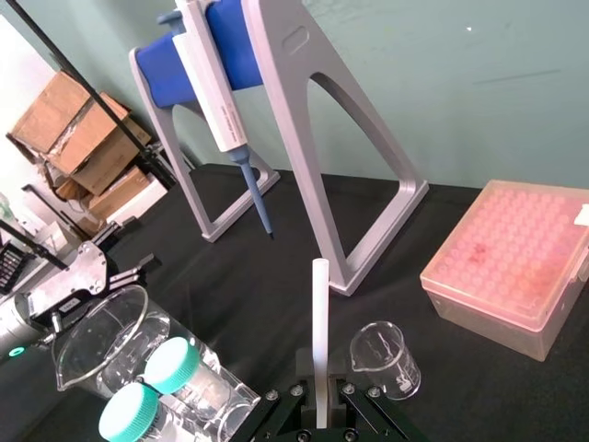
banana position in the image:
Banana not visible
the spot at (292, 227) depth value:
490 mm
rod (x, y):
(319, 323)
